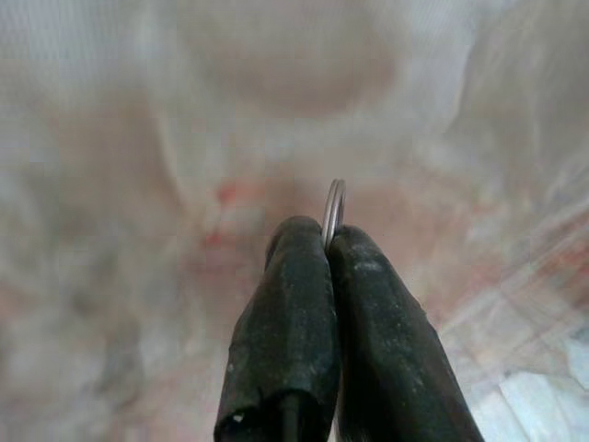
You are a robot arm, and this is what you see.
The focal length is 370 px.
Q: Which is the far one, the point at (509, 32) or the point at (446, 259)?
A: The point at (446, 259), I'd say.
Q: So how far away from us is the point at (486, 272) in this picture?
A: That's 261 millimeters.
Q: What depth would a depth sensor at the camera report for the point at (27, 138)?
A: 93 millimeters, roughly.
